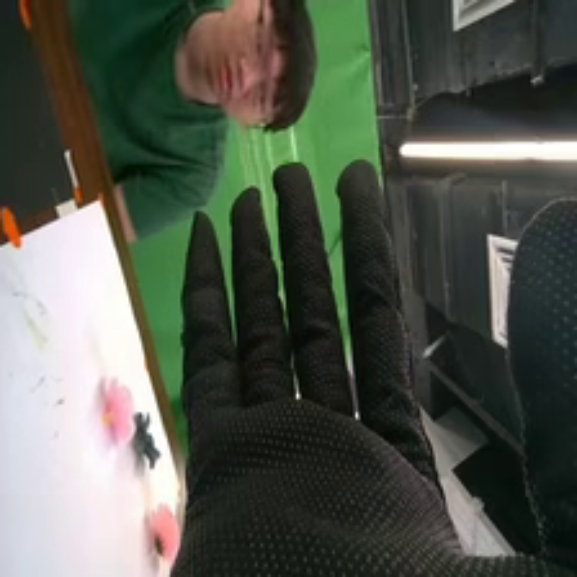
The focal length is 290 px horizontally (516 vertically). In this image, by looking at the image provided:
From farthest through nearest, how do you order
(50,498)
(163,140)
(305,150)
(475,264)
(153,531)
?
(475,264) → (305,150) → (163,140) → (153,531) → (50,498)

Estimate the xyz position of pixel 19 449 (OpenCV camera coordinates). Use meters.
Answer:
(-0.182, 0.061, 0.193)

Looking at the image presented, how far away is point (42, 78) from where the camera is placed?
1.012ft

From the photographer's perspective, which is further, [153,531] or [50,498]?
[153,531]

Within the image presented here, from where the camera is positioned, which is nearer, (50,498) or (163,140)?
(50,498)

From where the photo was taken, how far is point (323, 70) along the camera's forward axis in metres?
1.308

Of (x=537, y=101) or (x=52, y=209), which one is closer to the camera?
(x=52, y=209)

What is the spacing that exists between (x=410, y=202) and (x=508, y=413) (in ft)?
3.701

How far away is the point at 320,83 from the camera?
1.312 m

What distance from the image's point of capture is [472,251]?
6.494 feet

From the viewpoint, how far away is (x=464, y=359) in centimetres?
235.8

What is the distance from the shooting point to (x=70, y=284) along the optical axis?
287 mm

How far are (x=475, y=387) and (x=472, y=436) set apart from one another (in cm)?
38.1

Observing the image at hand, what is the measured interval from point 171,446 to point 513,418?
2423mm

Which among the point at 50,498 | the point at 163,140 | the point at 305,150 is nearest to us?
the point at 50,498

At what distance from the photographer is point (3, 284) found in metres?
0.206

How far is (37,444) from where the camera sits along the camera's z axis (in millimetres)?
209

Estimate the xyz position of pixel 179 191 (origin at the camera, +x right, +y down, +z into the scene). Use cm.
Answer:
(-25.5, -12.1, 65.8)

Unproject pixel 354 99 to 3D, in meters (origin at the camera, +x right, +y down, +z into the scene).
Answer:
(0.290, -0.488, 1.341)

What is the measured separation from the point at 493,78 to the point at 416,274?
1021 mm

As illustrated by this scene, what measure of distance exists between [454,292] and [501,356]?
39.6cm

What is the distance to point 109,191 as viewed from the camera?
0.438 m

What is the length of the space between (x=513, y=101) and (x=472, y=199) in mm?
394
